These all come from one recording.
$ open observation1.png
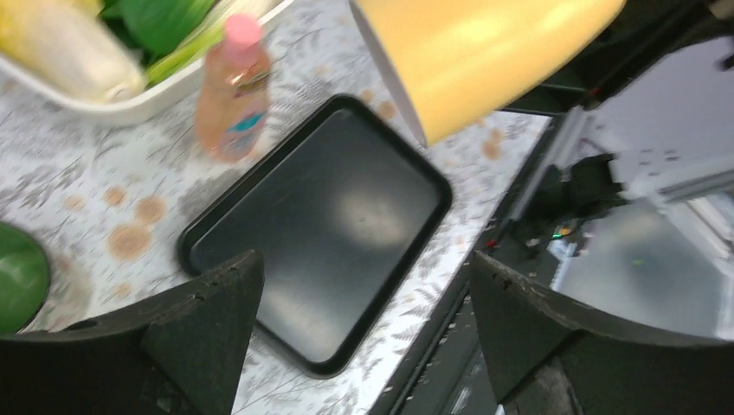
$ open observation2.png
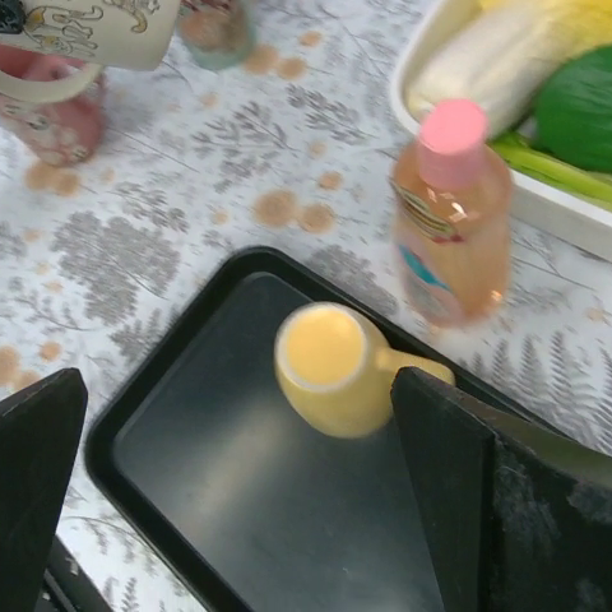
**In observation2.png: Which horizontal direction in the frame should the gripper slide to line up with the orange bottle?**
right

